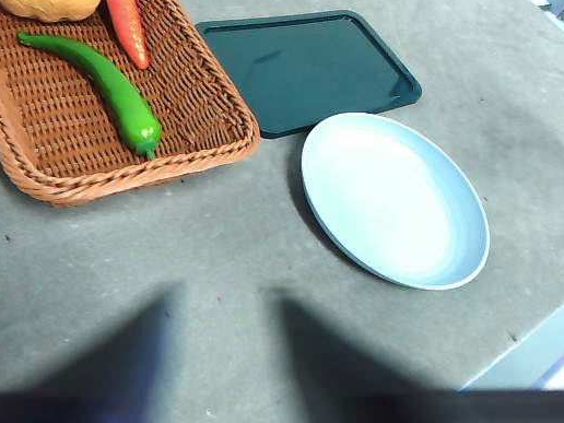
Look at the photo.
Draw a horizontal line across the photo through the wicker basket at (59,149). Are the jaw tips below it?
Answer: Yes.
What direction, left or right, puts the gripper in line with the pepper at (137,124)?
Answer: left
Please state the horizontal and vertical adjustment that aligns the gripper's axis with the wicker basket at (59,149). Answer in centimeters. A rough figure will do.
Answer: It's 13cm to the left and 3cm down.
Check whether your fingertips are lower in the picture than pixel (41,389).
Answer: No.
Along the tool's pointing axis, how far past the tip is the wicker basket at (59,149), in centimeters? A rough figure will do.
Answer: The wicker basket at (59,149) is 26cm ahead.
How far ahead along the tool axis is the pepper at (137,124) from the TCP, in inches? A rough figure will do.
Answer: Approx. 11in.
